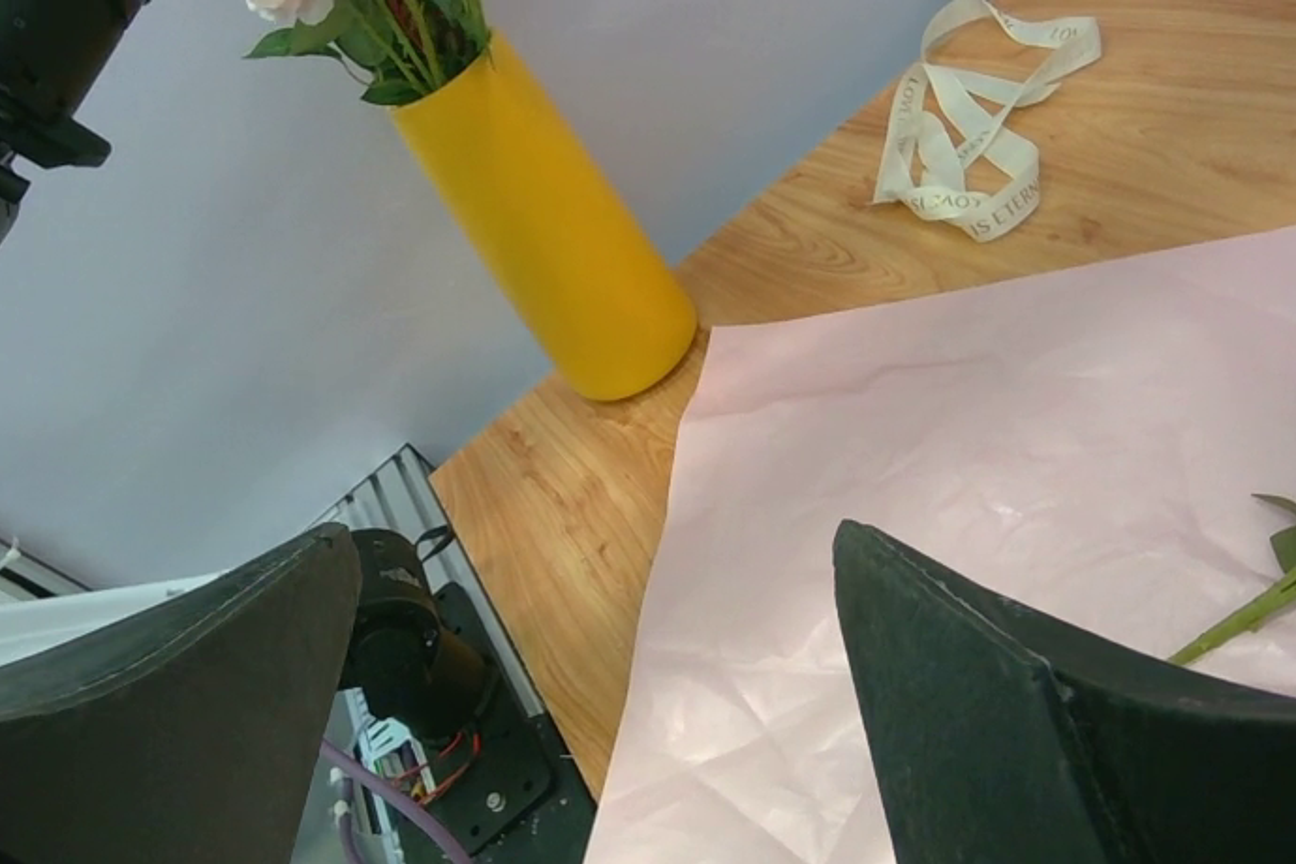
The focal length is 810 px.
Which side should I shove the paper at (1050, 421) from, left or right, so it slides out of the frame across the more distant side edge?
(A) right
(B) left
A
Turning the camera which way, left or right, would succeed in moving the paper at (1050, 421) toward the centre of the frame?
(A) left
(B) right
B
